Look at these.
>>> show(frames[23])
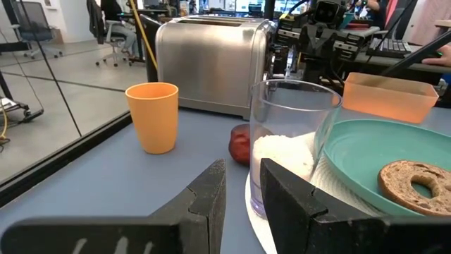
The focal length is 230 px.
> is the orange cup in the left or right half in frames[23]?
Left.
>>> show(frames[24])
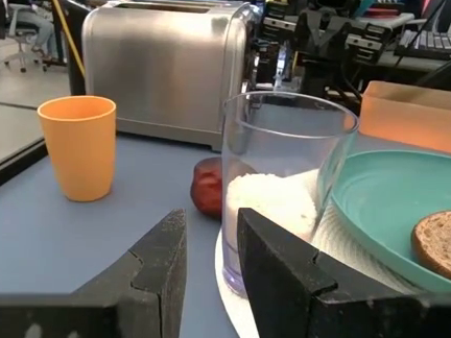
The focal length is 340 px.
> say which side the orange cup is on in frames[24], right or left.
Left.
